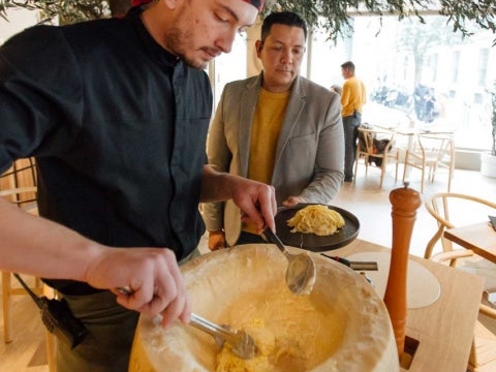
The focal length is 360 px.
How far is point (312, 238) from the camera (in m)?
1.366
